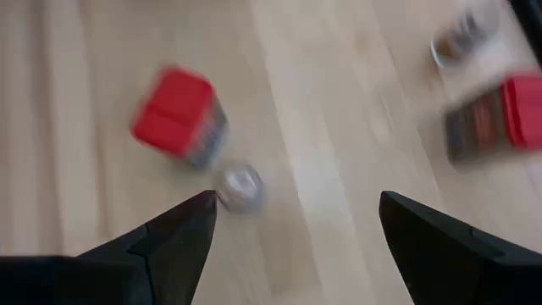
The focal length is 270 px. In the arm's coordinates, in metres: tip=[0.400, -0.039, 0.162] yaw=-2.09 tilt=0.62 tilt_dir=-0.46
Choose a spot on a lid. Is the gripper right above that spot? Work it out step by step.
Lid: at (522, 87)
Where the gripper would land: (290, 216)
Offset right in the picture ≈ 0.181 m
Offset up in the picture ≈ 0.095 m
Picture right, in the arm's axes = (cos(yaw), sin(yaw)) = (cos(-2.09), sin(-2.09)) = (-0.496, -0.868)
Picture up, in the arm's axes = (-sin(yaw), cos(yaw)) = (0.868, -0.496)
Move = offset right × picture right + offset up × picture up = 0.181 × (-0.496, -0.868) + 0.095 × (0.868, -0.496) = (-0.007, -0.204) m
New position = tip + move = (0.400, -0.039) + (-0.007, -0.204) = (0.393, -0.243) m
Length of the move = √((-0.007)² + (-0.204)²) = 0.204 m
Lined up (within 0.02 m)? 0.204 ≥ 0.02, so no
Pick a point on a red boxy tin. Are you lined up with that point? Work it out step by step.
Red boxy tin: at (495, 122)
Where the gripper would land: (290, 216)
Offset right in the picture ≈ 0.171 m
Offset up in the picture ≈ 0.074 m
Picture right, in the arm's axes = (cos(yaw), sin(yaw)) = (cos(-2.09), sin(-2.09)) = (-0.496, -0.868)
Picture up, in the arm's axes = (-sin(yaw), cos(yaw)) = (0.868, -0.496)
Move = offset right × picture right + offset up × picture up = 0.171 × (-0.496, -0.868) + 0.074 × (0.868, -0.496) = (-0.021, -0.185) m
New position = tip + move = (0.400, -0.039) + (-0.021, -0.185) = (0.379, -0.224) m
Length of the move = √((-0.021)² + (-0.185)²) = 0.186 m
Lined up (within 0.02 m)? 0.186 ≥ 0.02, so no
